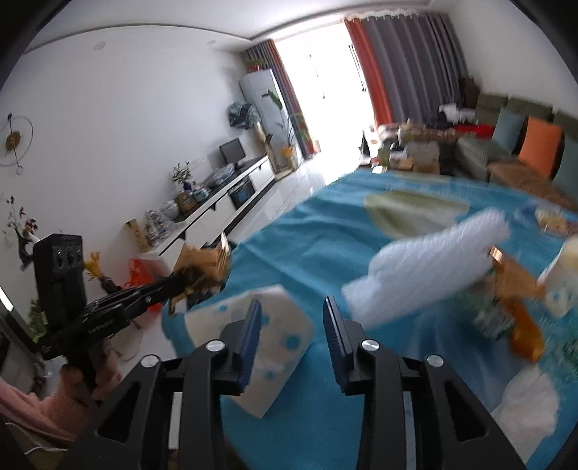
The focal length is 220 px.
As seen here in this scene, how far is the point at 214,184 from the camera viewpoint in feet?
6.65

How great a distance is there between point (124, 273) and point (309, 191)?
1.84m

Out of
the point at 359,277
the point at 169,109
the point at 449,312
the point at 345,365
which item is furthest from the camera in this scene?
the point at 169,109

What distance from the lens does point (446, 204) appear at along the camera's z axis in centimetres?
23.0

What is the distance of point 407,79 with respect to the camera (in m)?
2.01

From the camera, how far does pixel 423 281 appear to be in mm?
114

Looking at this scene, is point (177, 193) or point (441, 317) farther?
point (177, 193)

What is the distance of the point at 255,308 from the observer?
0.351 ft

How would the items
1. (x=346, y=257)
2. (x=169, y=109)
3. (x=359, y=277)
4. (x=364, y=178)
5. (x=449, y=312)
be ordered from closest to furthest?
(x=449, y=312), (x=359, y=277), (x=346, y=257), (x=364, y=178), (x=169, y=109)

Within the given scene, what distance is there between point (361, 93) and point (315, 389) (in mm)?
3688

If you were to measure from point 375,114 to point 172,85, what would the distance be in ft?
8.53

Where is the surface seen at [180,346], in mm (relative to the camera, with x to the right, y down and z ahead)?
(-113, 97, 191)

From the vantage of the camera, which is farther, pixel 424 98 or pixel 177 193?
pixel 424 98

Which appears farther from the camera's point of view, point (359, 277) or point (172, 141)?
point (172, 141)

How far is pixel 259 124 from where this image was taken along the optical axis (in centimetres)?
253.9

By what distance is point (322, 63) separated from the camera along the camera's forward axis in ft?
8.00

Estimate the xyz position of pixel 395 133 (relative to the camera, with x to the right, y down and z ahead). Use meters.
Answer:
(0.980, -1.095, 1.706)

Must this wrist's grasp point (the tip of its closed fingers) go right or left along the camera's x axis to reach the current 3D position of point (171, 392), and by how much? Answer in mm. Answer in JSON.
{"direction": "left", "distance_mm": 44}

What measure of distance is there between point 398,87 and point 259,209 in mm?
2535

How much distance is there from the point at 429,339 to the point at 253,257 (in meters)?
0.21

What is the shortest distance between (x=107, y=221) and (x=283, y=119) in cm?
249.4

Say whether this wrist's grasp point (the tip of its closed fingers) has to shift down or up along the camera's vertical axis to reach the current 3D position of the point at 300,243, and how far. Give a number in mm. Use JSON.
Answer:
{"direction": "up", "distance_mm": 44}

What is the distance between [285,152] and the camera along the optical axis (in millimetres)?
2829

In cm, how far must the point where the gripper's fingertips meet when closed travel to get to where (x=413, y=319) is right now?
9.1

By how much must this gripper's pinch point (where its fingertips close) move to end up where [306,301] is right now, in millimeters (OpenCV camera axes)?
(12, 8, 63)

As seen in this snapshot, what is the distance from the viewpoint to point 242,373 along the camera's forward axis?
0.07 meters

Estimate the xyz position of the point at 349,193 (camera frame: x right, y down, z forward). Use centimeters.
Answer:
(8.9, -8.7, 32.5)
